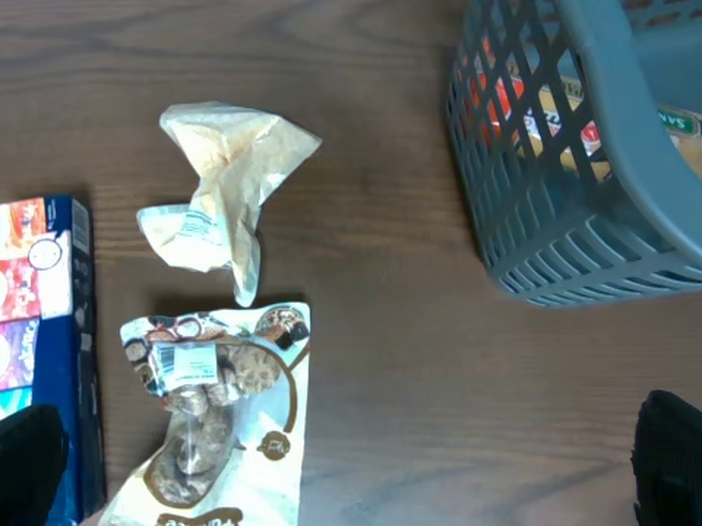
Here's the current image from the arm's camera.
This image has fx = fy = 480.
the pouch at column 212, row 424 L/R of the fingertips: left
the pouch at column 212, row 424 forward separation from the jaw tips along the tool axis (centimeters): 20
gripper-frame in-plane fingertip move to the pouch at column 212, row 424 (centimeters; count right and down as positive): -6, 20
